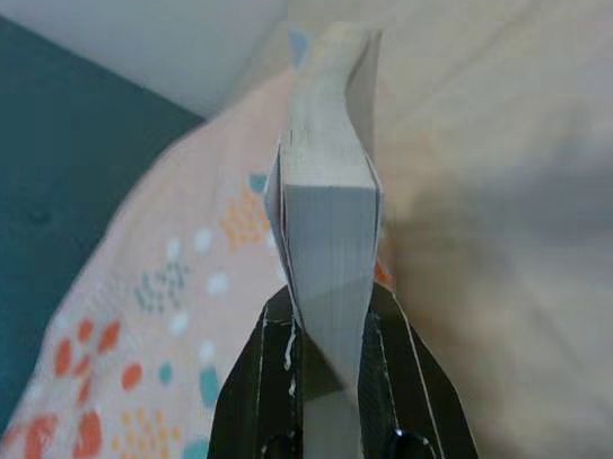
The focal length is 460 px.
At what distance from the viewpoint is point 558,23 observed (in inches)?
11.88

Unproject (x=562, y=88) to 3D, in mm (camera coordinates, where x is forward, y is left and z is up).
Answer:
(276, -152, 84)

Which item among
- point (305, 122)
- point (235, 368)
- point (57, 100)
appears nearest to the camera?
point (235, 368)

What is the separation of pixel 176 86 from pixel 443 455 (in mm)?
901

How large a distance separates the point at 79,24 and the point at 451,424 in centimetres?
94.9

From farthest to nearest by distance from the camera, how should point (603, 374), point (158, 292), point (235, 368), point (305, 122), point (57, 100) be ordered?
point (57, 100) → point (158, 292) → point (603, 374) → point (305, 122) → point (235, 368)

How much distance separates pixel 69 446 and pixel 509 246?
0.316 m

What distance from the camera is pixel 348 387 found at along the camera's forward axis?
0.088 metres

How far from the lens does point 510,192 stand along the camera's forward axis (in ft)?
0.895

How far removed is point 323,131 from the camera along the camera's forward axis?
98 millimetres

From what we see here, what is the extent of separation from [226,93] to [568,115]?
28.14 inches

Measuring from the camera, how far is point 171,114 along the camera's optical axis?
937mm

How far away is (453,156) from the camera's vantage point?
1.059 ft

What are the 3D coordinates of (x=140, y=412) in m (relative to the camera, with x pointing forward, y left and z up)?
(0.278, 0.100, -0.111)

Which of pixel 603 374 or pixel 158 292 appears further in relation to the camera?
pixel 158 292

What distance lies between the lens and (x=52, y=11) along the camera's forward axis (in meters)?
0.806

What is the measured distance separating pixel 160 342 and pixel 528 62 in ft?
0.998

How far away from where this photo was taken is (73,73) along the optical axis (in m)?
0.873

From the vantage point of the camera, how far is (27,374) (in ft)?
1.578

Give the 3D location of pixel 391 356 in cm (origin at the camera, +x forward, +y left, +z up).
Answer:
(7.9, -1.4, -2.2)

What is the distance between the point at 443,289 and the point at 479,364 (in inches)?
2.01

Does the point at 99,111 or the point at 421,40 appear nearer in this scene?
the point at 421,40
